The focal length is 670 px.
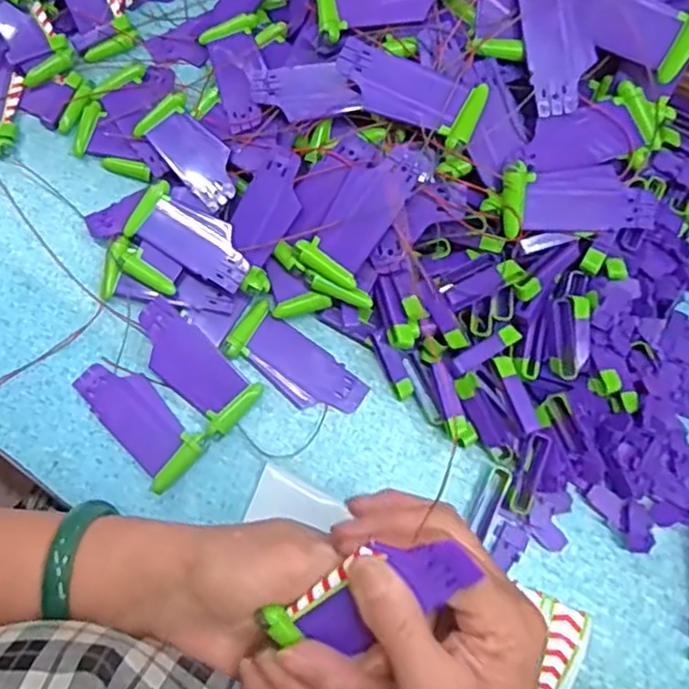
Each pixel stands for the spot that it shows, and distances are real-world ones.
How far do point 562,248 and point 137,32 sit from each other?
12.95 inches

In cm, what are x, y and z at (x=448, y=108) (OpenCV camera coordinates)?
(5.9, -14.1, 39.0)

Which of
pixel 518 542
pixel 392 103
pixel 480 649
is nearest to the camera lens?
pixel 480 649

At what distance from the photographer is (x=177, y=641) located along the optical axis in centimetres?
31.1

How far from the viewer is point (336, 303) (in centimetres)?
42.2

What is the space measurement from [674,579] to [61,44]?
1.692 feet

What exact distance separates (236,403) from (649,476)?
24.1 centimetres

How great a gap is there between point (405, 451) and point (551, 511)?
3.40 inches

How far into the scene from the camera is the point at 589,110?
40.4 cm

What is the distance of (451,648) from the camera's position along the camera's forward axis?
29.5cm

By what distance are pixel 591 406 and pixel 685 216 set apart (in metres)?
0.14

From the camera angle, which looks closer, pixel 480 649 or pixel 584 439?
pixel 480 649

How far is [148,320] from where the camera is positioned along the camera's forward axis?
406mm

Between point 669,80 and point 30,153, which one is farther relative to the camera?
point 30,153

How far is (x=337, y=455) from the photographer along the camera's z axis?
42.8cm

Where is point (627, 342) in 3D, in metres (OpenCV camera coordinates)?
(0.161, -0.006, 0.427)

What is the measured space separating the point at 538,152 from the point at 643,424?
166 millimetres

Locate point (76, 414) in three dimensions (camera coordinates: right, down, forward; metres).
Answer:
(-0.171, 0.043, 0.412)

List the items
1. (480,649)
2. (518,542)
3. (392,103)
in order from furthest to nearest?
1. (518,542)
2. (392,103)
3. (480,649)

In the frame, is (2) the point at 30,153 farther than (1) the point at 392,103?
Yes

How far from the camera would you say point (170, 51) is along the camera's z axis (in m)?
0.46

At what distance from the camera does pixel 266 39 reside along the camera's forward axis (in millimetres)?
432

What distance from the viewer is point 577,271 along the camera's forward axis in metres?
0.42
